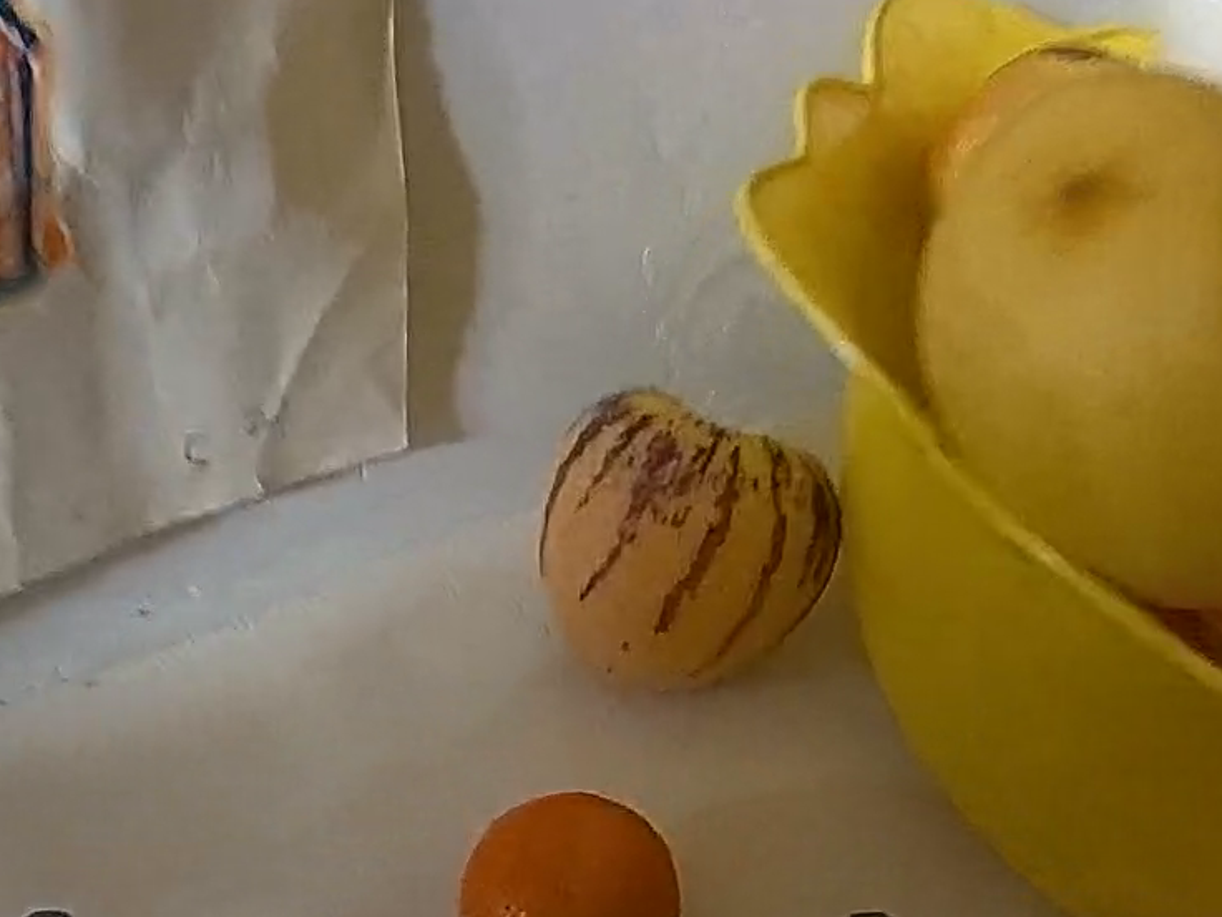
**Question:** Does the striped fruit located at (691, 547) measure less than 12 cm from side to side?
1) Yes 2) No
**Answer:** 1

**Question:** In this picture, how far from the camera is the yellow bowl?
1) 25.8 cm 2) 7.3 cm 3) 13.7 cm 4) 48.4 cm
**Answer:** 3

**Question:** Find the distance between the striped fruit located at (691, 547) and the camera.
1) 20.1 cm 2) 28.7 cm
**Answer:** 1

